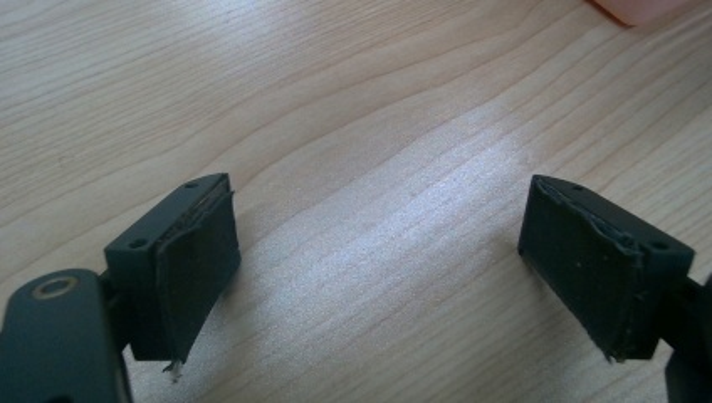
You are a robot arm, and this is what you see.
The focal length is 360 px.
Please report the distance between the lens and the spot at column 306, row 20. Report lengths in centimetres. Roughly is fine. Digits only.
14
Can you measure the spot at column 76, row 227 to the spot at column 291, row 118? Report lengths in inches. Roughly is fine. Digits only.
3
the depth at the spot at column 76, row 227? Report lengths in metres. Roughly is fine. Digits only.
0.10
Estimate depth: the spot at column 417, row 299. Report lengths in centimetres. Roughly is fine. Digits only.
10
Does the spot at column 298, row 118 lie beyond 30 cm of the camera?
no
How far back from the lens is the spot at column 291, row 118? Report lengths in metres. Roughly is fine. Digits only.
0.12
